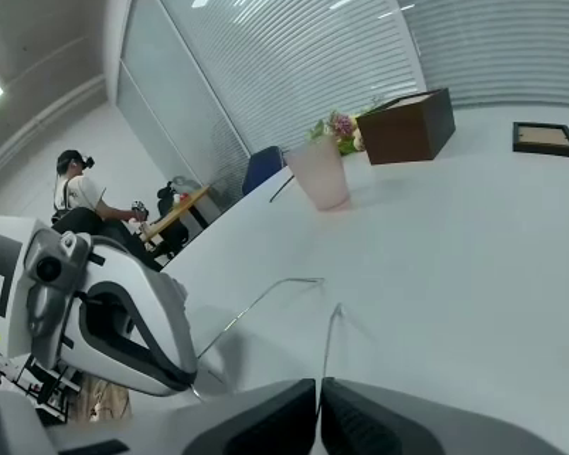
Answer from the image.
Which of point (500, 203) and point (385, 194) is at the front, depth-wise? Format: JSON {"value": "point (500, 203)"}
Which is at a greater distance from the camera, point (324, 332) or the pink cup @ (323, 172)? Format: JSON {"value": "pink cup @ (323, 172)"}
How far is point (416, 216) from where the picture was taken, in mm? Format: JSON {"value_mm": 217}
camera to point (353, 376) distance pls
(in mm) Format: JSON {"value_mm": 113}
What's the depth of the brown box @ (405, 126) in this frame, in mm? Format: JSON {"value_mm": 317}
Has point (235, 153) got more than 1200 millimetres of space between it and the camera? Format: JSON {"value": true}
